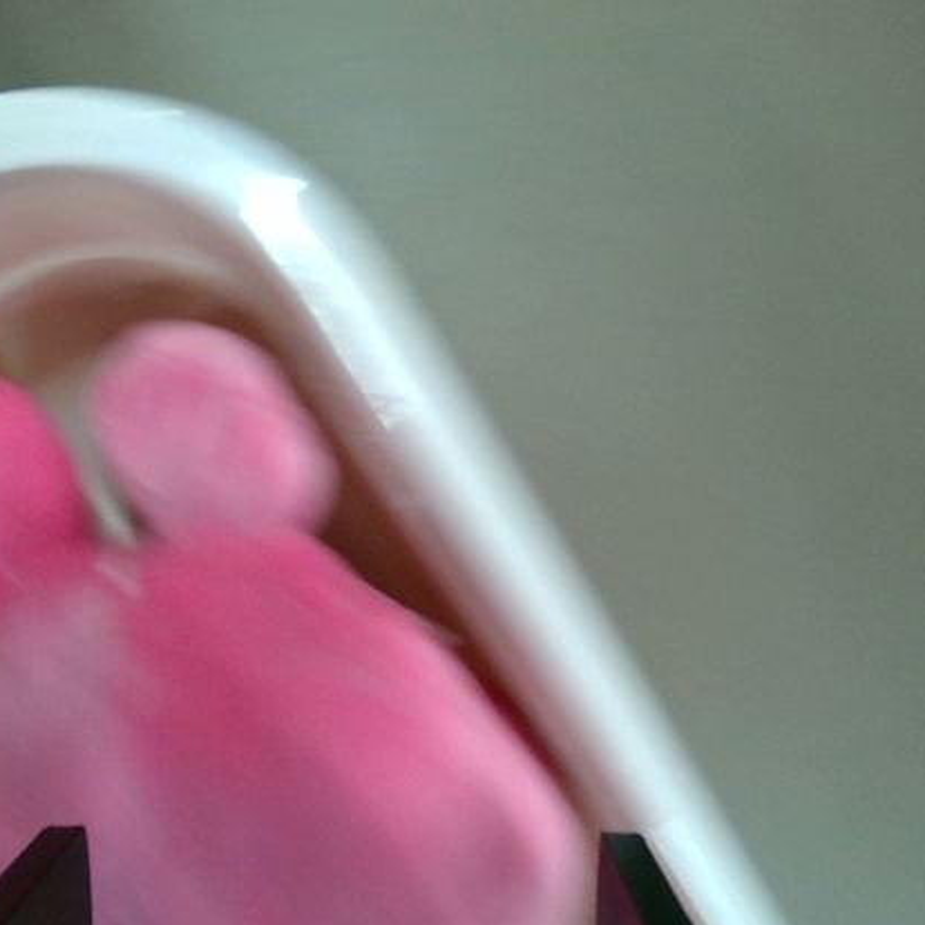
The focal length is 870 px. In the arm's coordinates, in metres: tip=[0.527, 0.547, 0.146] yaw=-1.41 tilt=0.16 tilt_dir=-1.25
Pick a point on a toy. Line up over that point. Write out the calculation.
Toy: pixel (338, 861)
Where the gripper would land: (340, 797)
Gap right in the image ≈ 0.000 m
Gap up in the image ≈ -0.014 m
Image right, in the arm's axes = (cos(yaw), sin(yaw)) = (cos(-1.41), sin(-1.41)) = (0.160, -0.987)
Image up, in the arm's axes = (-sin(yaw), cos(yaw)) = (0.987, 0.160)
Move = gap right × image right + gap up × image up = 0.000 × (0.160, -0.987) + (-0.014) × (0.987, 0.160) = (-0.014, -0.002) m
New position = tip + move = (0.527, 0.547) + (-0.014, -0.002) = (0.513, 0.545) m
Length of the move = √((-0.014)² + (-0.002)²) = 0.014 m
Already lined up (within 0.02 m)? 0.014 < 0.02, so yes
